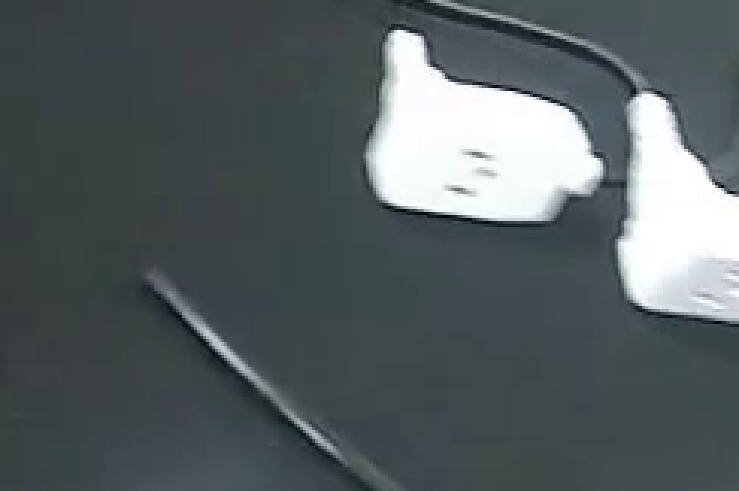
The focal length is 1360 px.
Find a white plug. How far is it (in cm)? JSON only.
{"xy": [461, 150], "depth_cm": 39.7}
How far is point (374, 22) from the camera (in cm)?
47.4
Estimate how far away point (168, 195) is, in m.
0.401
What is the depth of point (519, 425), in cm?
36.1
